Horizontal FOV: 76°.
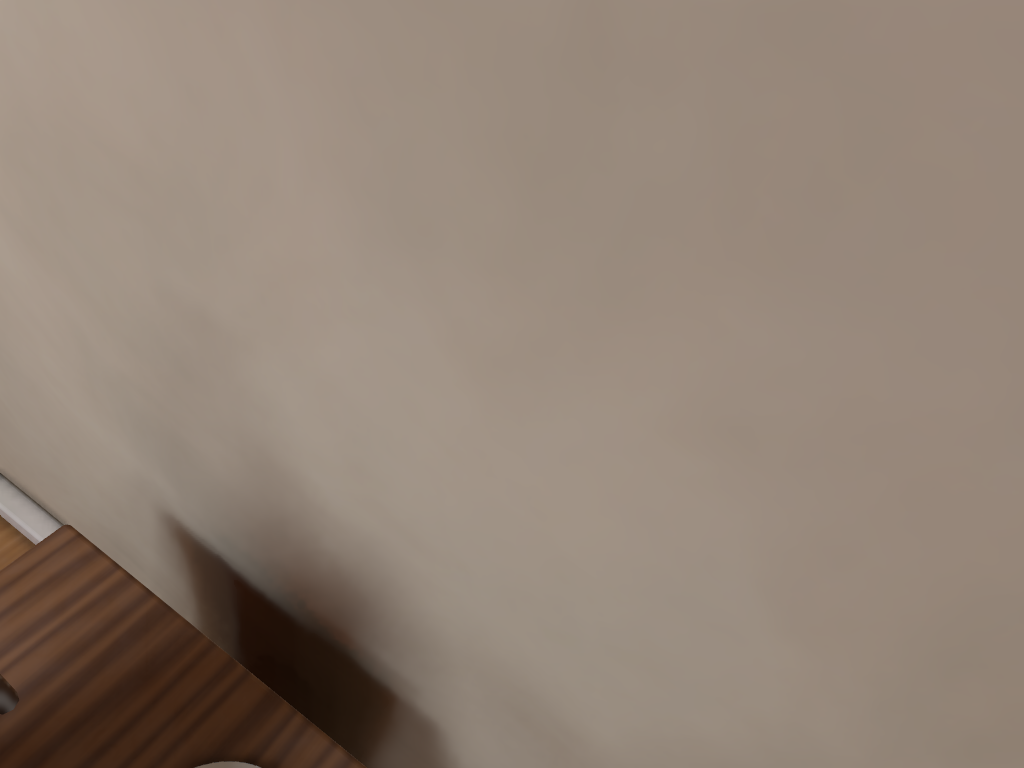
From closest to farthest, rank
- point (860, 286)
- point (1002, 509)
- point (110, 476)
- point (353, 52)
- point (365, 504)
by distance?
1. point (860, 286)
2. point (1002, 509)
3. point (353, 52)
4. point (365, 504)
5. point (110, 476)

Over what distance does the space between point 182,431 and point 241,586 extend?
44.7 cm

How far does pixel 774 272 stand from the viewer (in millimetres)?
407

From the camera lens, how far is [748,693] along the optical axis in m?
0.662

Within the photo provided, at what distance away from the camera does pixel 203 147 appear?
0.621 metres

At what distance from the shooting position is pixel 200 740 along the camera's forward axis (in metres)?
0.947

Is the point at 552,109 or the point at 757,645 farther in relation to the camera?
the point at 757,645

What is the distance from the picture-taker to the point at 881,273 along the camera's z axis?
376 millimetres

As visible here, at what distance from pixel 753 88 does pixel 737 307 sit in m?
0.135

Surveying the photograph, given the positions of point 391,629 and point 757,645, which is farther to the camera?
point 391,629

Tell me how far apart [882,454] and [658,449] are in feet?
0.533

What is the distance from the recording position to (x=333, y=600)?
1.109 metres

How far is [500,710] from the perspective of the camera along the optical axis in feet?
3.305

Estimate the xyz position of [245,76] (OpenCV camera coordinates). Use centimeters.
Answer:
(-22.0, -25.4, 54.2)

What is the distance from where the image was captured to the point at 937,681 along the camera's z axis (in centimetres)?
52.5

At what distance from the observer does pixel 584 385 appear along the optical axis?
0.542 m

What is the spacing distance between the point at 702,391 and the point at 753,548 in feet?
0.517

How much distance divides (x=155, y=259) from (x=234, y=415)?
0.765ft

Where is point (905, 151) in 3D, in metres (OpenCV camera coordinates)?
(0.202, -0.119, 0.337)

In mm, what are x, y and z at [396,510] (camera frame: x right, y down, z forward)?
(-145, 159, 823)

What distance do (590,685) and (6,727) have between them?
0.798 metres

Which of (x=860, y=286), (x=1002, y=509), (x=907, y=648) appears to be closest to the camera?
(x=860, y=286)
